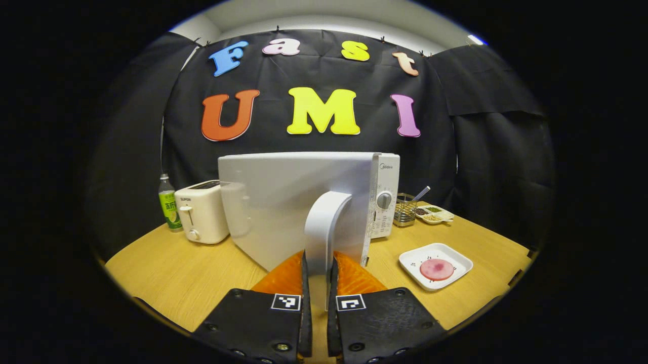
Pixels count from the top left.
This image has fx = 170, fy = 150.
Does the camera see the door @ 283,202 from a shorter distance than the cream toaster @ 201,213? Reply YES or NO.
YES.
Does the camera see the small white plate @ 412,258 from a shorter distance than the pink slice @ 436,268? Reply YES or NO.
NO.
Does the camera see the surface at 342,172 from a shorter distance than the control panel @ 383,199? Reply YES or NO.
YES.
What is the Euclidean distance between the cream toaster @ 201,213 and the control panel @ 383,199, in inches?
Around 16.7 in.
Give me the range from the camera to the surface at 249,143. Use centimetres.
Around 64.7 cm.
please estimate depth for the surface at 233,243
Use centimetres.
Around 34.1 cm.
